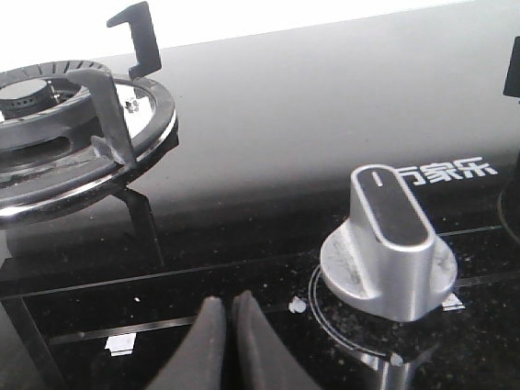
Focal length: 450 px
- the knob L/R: Right.
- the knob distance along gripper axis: 18 millimeters.
